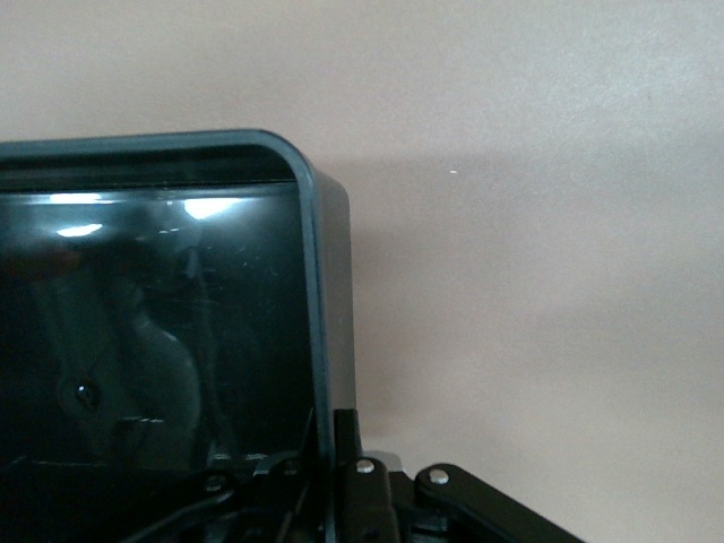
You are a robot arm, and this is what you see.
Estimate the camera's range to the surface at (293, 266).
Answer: ~8.8 inches
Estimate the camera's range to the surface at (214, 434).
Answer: ~9.7 inches
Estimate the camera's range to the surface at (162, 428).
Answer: ~9.8 inches
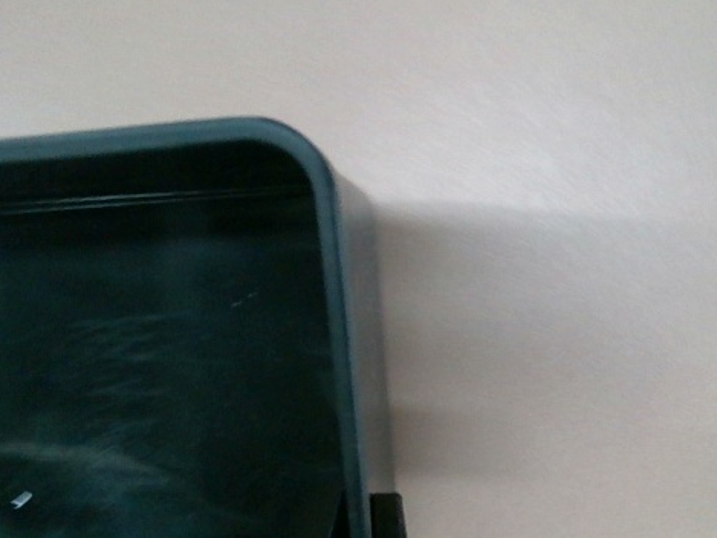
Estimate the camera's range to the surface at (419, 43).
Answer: ~8.9 inches
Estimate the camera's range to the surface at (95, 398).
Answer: ~9.8 inches
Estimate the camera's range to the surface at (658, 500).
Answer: ~9.1 inches
